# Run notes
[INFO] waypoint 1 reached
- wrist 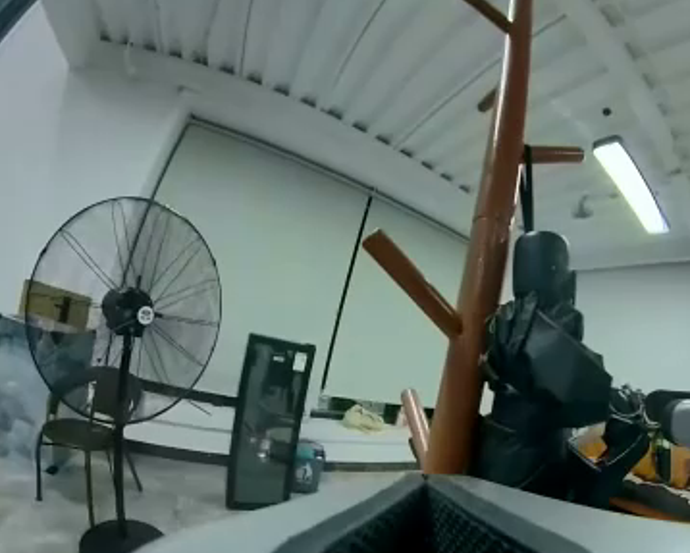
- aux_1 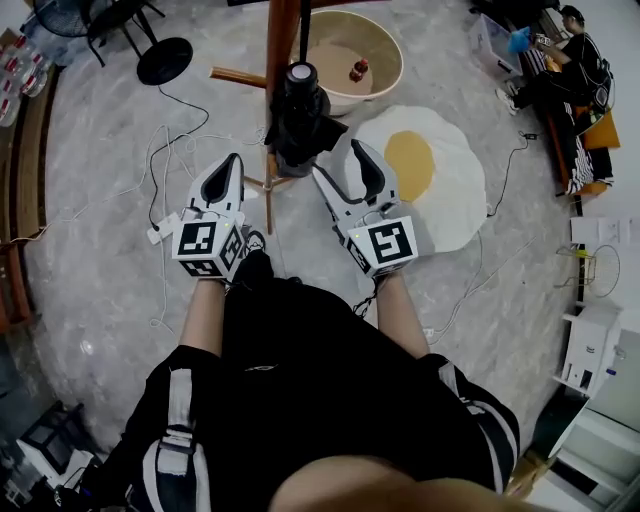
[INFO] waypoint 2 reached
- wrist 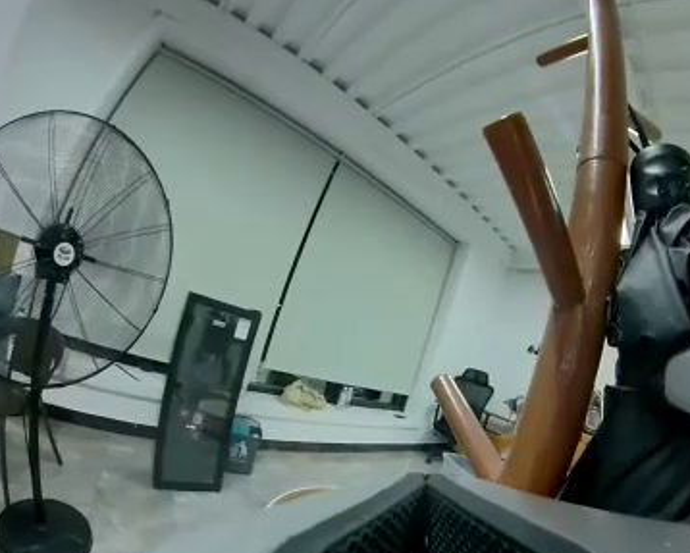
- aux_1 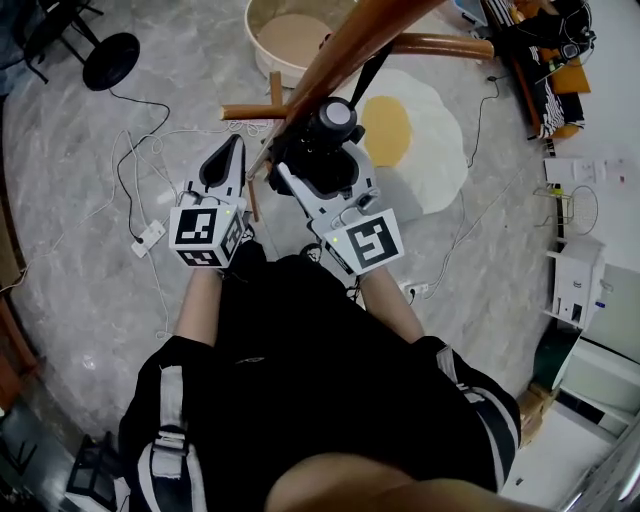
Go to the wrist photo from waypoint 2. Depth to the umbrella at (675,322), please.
0.06 m
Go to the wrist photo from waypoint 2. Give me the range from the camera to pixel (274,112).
2.37 m
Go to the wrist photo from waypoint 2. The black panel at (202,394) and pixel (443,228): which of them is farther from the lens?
Pixel (443,228)
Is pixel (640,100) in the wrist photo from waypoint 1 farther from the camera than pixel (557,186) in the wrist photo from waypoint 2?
No
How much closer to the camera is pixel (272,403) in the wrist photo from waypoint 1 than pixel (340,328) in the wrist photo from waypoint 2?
1.11 m
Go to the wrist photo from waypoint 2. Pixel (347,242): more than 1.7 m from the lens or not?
Yes
